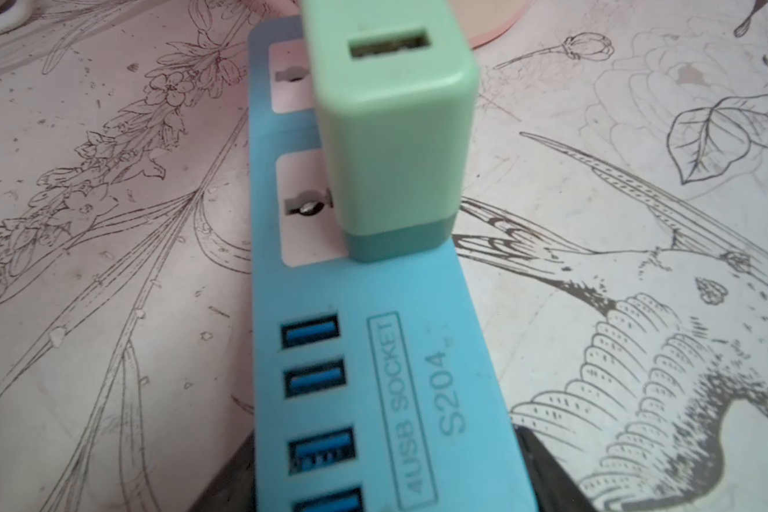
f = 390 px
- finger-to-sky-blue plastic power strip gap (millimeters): 35
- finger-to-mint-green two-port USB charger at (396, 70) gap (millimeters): 81
